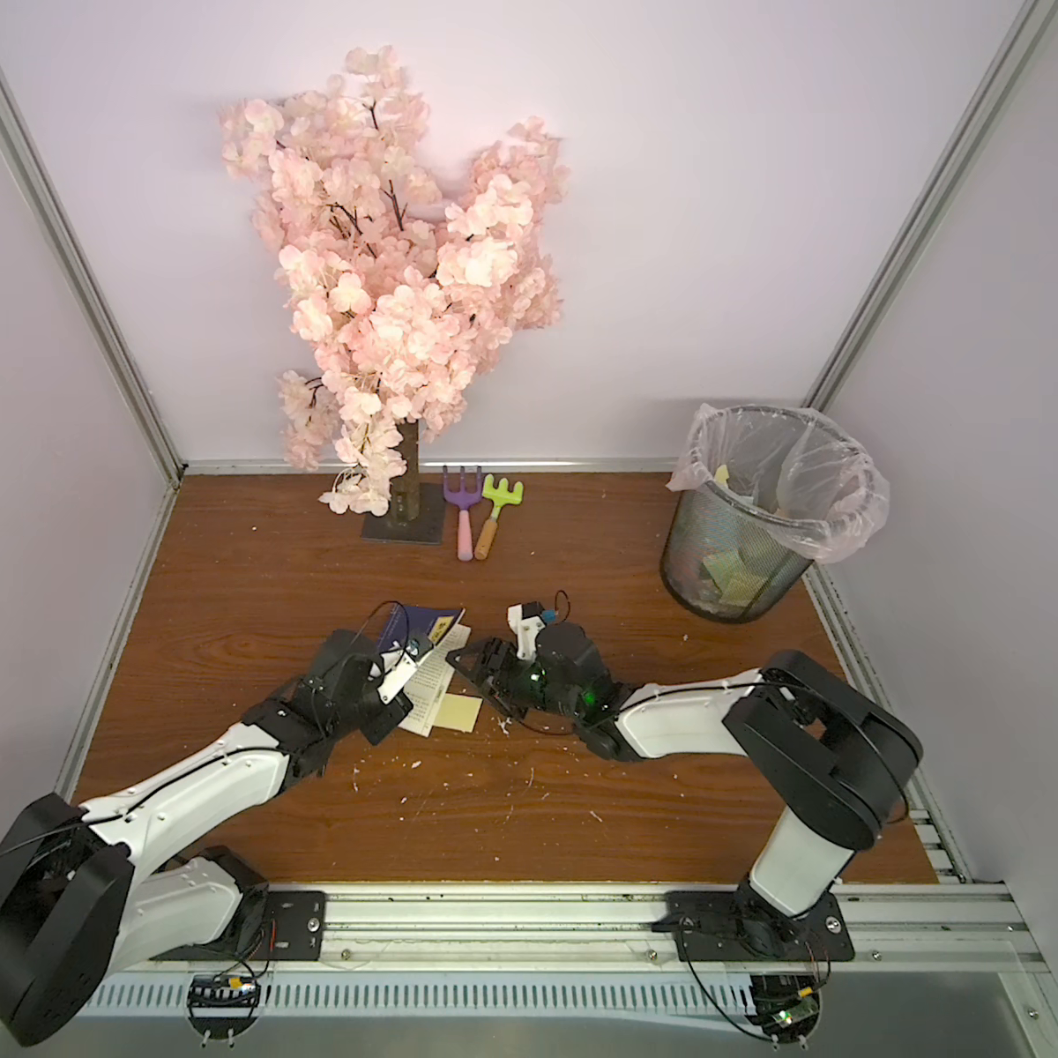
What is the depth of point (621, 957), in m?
0.74
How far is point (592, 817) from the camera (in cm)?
83.0
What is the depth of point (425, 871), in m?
0.80
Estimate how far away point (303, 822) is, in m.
0.83
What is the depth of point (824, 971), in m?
0.71
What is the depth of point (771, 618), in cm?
101.8
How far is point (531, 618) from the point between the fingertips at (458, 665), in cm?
12.4
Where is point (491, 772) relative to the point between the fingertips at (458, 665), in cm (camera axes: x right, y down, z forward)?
4.5, 14.2, -2.2
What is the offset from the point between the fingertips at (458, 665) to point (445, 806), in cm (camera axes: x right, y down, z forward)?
-1.8, 17.4, -5.1
